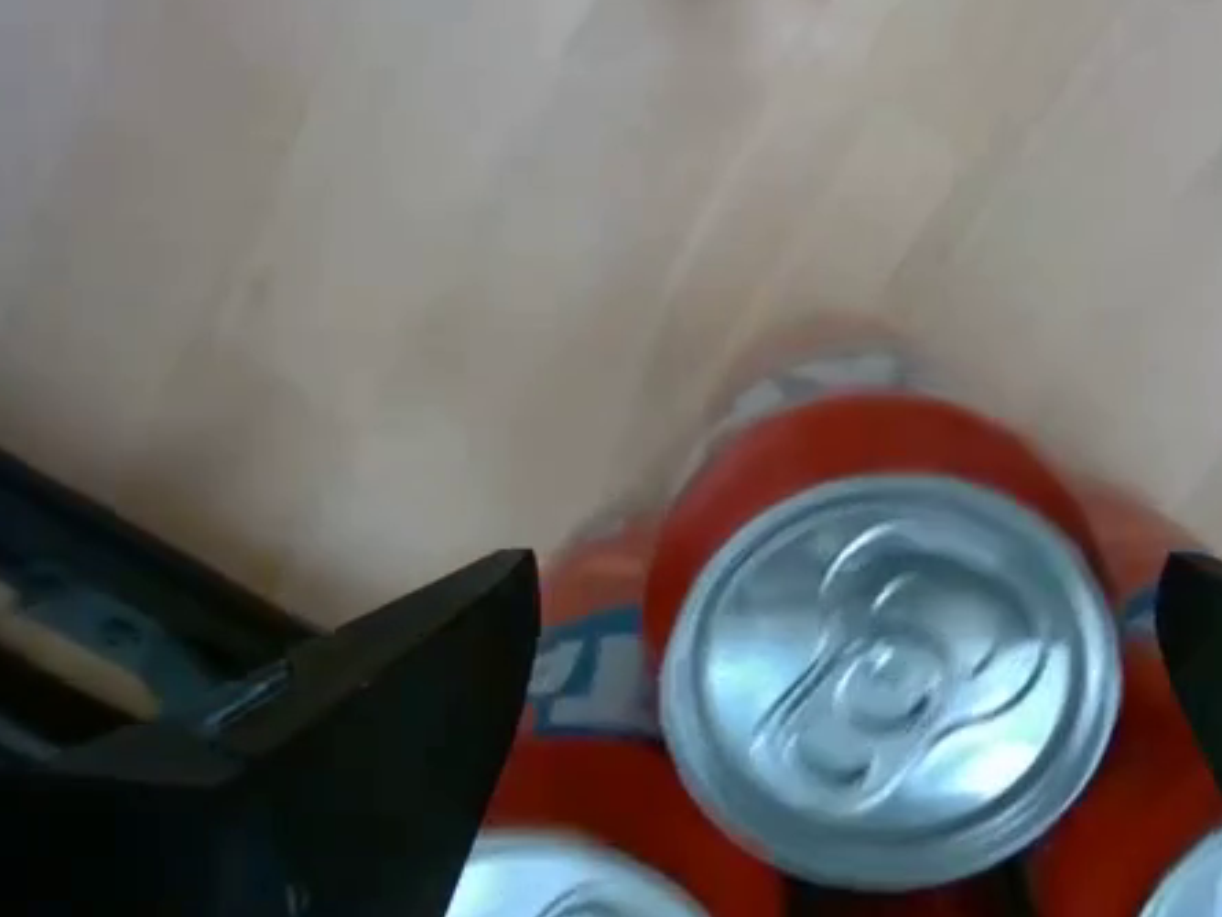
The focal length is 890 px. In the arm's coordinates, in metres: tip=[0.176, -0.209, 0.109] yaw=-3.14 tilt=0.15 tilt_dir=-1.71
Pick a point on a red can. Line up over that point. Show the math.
Red can: at (882, 654)
Spot straight below the gripper: (817, 583)
Gap right in the image: about 0.008 m
Gap up in the image: about -0.009 m
Image right, in the arm's axes = (cos(yaw), sin(yaw)) = (cos(-3.14), sin(-3.14)) = (-1.000, -0.002)
Image up, in the arm's axes = (-sin(yaw), cos(yaw)) = (0.002, -1.000)
Move = gap right * image right + gap up * image up = 0.008 * (-1.000, -0.002) + (-0.009) * (0.002, -1.000) = (-0.008, 0.009) m
Goal = tip + move = (0.176, -0.209) + (-0.008, 0.009) = (0.168, -0.200) m
Length of the move = sqrt((-0.008)^2 + 0.009^2) = 0.012 m
Lined up before the move (within 0.02 m)? 0.012 < 0.02, so yes
